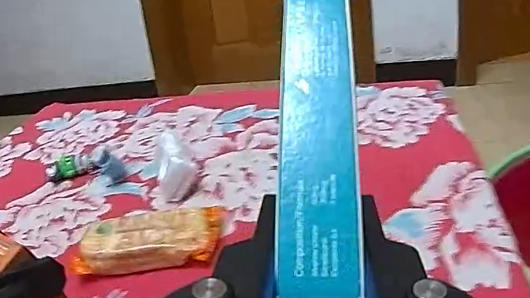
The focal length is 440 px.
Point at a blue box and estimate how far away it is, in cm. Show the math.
Pixel: (317, 151)
Opposite edges: (280, 153), (356, 152)
Span in pixels = √((356 - 280)² + (153 - 152)²) = 76 px
Real span ≈ 1.8 cm
Depth = focal length · real span / span in pixels = 440 · 1.8 / 76 = 10.4 cm
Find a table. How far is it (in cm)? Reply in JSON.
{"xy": [427, 166], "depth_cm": 33.7}
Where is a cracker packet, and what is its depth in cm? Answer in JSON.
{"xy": [150, 241], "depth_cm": 25.0}
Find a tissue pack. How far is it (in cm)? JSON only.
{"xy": [174, 166], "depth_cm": 31.7}
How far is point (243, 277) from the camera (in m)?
0.08
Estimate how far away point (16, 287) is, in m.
0.12
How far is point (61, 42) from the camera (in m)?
1.83
